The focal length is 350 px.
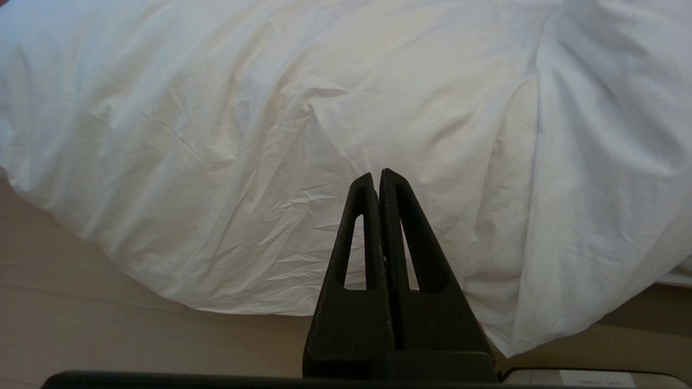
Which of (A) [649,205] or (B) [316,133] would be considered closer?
(A) [649,205]

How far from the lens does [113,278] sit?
0.934 m

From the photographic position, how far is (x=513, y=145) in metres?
0.408

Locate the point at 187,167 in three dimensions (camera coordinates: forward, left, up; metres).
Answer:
(0.491, 0.225, 0.045)

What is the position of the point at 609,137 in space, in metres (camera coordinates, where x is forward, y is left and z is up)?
(0.362, -0.270, 0.064)

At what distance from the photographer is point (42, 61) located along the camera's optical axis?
50.5 cm

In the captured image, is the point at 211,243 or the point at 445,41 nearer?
the point at 445,41

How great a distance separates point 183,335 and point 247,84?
67.1 cm

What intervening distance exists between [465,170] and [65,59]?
575mm

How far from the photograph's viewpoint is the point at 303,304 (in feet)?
1.811

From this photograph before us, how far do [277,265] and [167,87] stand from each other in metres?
0.291

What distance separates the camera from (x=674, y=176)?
326 mm

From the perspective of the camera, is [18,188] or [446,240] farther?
[18,188]

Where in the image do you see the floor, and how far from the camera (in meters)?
(80,324), 0.869 meters

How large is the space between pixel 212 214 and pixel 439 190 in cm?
31.7

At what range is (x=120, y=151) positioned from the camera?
502mm

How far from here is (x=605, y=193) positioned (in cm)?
36.4

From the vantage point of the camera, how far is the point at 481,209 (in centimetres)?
43.0
